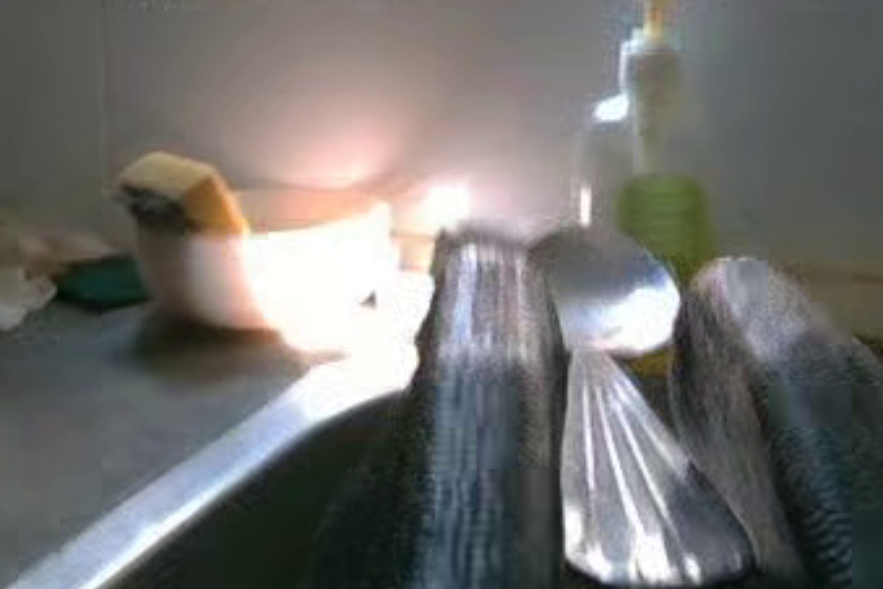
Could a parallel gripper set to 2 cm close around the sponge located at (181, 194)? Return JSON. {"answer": false}
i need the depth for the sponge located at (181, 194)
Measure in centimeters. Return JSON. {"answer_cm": 51.0}
